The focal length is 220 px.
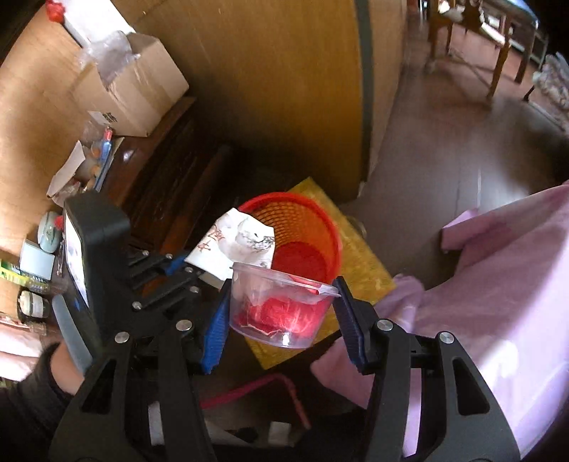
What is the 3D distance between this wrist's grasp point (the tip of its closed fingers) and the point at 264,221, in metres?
0.309

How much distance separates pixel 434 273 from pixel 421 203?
0.786 ft

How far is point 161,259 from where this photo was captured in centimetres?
19.3

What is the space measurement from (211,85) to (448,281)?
82.1cm

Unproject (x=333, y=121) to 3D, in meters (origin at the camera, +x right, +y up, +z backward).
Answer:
(0.105, 0.231, -0.428)

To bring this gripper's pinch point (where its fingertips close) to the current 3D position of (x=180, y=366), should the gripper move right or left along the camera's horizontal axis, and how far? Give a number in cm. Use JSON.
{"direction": "left", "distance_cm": 3.4}

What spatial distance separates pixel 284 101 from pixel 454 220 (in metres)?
0.628

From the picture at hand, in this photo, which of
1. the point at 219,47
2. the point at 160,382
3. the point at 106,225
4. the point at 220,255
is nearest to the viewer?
the point at 160,382

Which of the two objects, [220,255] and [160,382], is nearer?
[160,382]

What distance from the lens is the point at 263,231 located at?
259 millimetres

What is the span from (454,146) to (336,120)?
2.141 ft

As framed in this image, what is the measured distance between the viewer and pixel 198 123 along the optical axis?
19.80 inches

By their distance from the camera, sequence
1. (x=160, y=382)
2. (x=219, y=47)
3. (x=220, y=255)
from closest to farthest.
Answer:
1. (x=160, y=382)
2. (x=220, y=255)
3. (x=219, y=47)

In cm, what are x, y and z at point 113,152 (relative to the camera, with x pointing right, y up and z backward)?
(-49.8, 21.7, -46.1)

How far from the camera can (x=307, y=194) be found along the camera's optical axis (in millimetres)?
574

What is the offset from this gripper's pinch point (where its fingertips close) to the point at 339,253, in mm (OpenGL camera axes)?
(76, -1, -174)

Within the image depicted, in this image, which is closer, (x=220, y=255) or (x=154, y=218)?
(x=220, y=255)

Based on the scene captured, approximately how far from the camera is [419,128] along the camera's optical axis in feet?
2.421

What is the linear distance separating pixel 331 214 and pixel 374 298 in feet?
0.754

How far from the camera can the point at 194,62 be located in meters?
0.379

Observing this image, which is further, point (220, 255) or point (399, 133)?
point (399, 133)

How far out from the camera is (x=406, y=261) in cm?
58.8

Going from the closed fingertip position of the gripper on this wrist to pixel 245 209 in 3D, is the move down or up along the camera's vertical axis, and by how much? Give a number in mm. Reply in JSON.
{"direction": "up", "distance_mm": 69}

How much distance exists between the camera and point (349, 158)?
0.523 meters

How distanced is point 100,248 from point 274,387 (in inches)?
25.99

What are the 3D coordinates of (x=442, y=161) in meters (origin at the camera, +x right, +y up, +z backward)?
(0.611, 0.255, -0.659)

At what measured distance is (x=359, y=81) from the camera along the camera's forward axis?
0.301 meters
